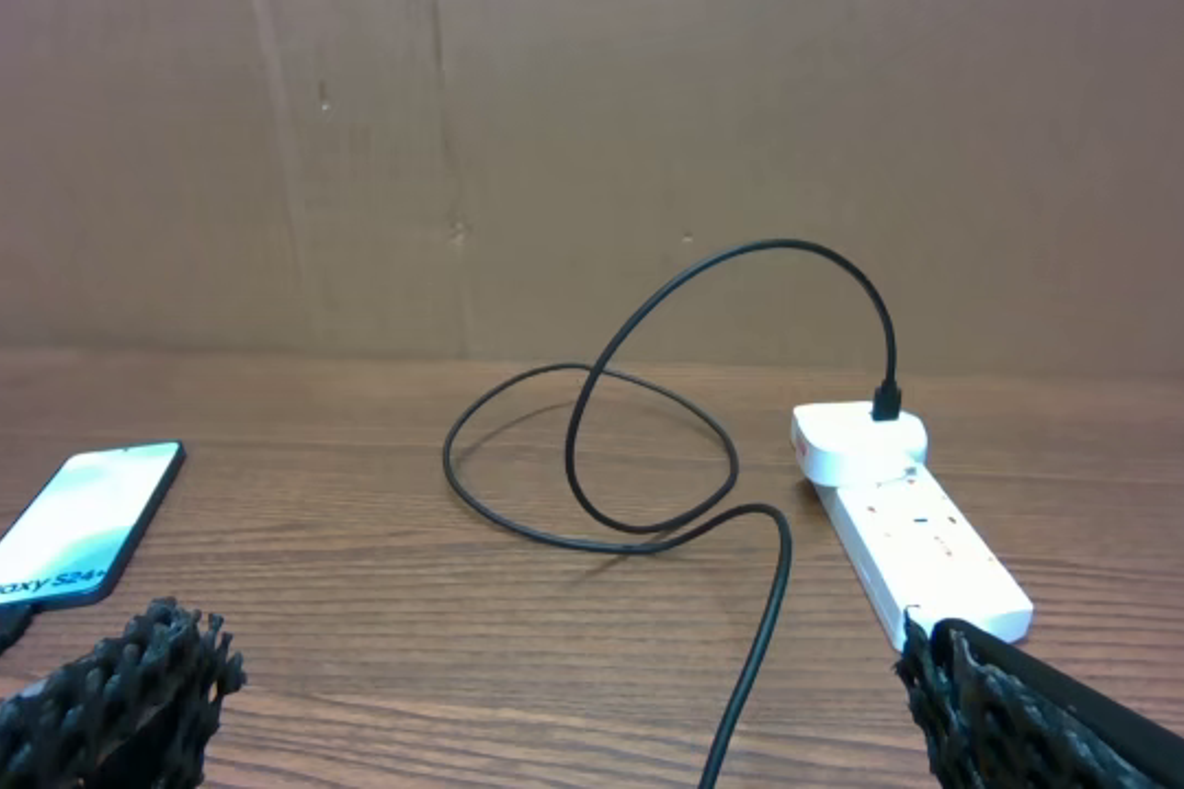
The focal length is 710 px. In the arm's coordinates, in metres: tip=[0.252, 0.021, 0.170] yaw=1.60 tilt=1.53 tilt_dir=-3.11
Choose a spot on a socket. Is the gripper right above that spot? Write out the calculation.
Socket: at (913, 527)
Where the gripper would land: below the image
Offset right in the image: about 0.169 m
Offset up in the image: about 0.230 m
Image right, in the arm's axes = (cos(yaw), sin(yaw)) = (cos(1.60), sin(1.60)) = (-0.029, 1.000)
Image up, in the arm's axes = (-sin(yaw), cos(yaw)) = (-1.000, -0.029)
Move = offset right * image right + offset up * image up = 0.169 * (-0.029, 1.000) + 0.230 * (-1.000, -0.029) = (-0.235, 0.162) m
Goal = tip + move = (0.252, 0.021) + (-0.235, 0.162) = (0.017, 0.183) m
Distance to move = sqrt((-0.235)^2 + 0.162^2) = 0.285 m
Lined up (within 0.02 m)? 0.285 >= 0.02, so no
